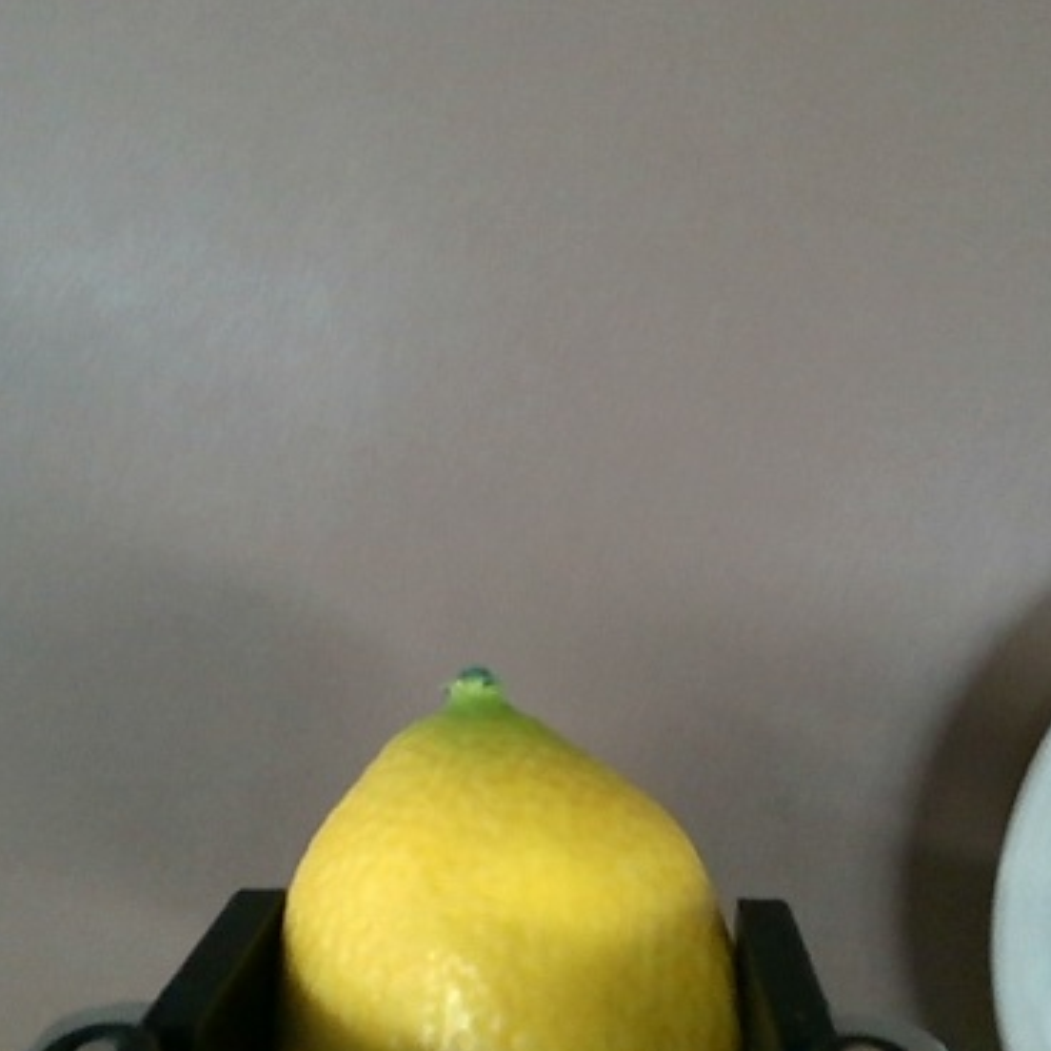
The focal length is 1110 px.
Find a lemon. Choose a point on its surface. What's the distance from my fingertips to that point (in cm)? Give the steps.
Where the fingertips would meet: pixel (510, 976), depth ≈ 16.4 cm
Lemon: pixel (509, 1046), depth ≈ 12.1 cm
Ahead = object depth − fingertip depth = 12.1 − 16.4 = -4.3 cm
Right of the fingertips ≈ 0.3 cm
Down from the fingertips ≈ -0.9 cm
Straight-line distance = √(ahead² + right² + down²) = √((-4.3)² + 0.3² + (-0.9)²) = 4.4 cm
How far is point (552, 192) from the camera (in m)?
0.268
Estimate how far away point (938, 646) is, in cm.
27.6
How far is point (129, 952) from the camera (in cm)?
27.5
